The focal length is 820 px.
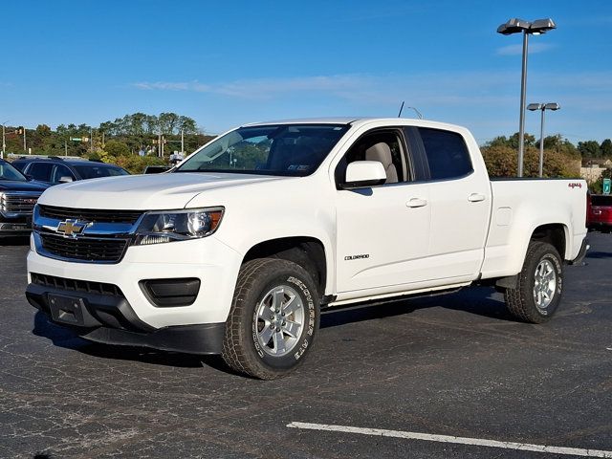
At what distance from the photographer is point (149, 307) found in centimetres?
513

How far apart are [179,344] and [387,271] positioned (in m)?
1.96

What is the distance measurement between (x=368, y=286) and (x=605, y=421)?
2.09 meters

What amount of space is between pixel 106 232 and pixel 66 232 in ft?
1.34

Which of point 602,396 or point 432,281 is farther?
point 432,281

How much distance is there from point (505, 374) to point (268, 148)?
8.46 ft

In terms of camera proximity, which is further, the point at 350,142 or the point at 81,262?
the point at 350,142

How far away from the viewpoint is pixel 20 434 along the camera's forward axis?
4.42m

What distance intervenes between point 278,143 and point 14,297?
3955 mm

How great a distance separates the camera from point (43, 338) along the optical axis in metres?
6.86

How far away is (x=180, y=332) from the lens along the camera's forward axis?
522 centimetres

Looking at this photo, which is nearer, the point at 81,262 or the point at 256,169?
the point at 81,262

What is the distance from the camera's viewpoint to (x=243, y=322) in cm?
536

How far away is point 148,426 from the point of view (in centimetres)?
460

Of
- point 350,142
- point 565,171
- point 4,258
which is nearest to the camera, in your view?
point 350,142

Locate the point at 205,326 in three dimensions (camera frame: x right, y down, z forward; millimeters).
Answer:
(-640, 616, 5199)

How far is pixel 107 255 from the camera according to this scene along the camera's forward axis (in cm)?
527

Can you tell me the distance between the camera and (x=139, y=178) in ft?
20.1

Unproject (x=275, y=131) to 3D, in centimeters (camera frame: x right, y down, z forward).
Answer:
(-25, -83, 692)

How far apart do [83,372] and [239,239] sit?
1.56 m

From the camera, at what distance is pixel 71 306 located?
5.37 metres

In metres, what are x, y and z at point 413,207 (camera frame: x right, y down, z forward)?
(0.87, -0.17, 6.61)

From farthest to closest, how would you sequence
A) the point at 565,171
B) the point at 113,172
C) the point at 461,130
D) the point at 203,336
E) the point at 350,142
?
the point at 565,171 → the point at 113,172 → the point at 461,130 → the point at 350,142 → the point at 203,336
